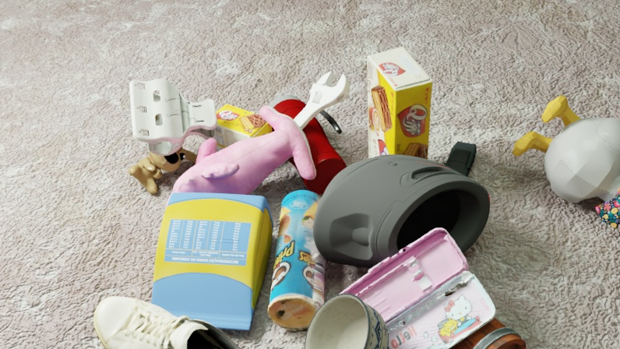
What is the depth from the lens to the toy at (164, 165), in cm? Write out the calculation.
Opposite edges: (149, 193), (195, 152)
Real size across the line of sight: about 10.8 cm
Apparent size = sqrt((195 - 149)^2 + (193 - 152)^2) = 62 px
Focal length: about 710 px
Depth = focal length * real size / apparent size = 710 * 10.8 / 62 = 123.7 cm
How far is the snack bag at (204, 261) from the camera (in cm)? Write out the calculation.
Opposite edges: (216, 193), (216, 327)
Real size across the line of sight: about 20.1 cm
Apparent size = 327 - 193 = 134 px
Depth = focal length * real size / apparent size = 710 * 20.1 / 134 = 106.5 cm
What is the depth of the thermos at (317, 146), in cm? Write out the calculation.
Opposite edges: (276, 98), (323, 192)
Real size across the line of sight: about 18.4 cm
Apparent size = sqrt((323 - 276)^2 + (192 - 98)^2) = 105 px
Depth = focal length * real size / apparent size = 710 * 18.4 / 105 = 124.4 cm
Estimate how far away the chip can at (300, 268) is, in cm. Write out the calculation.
Opposite edges: (310, 190), (292, 329)
Real size across the line of sight: about 21.0 cm
Apparent size = sqrt((310 - 292)^2 + (329 - 190)^2) = 140 px
Depth = focal length * real size / apparent size = 710 * 21.0 / 140 = 106.5 cm
